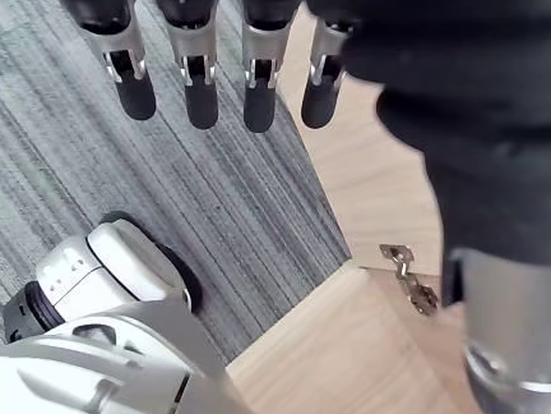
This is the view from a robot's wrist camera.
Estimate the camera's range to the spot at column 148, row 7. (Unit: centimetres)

59.4 centimetres from the camera.

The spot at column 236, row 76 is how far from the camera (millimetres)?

About 644 millimetres.

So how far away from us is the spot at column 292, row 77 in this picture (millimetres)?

Its depth is about 567 millimetres.

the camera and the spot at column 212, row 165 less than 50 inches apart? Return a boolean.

True

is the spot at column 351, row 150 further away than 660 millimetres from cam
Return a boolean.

False

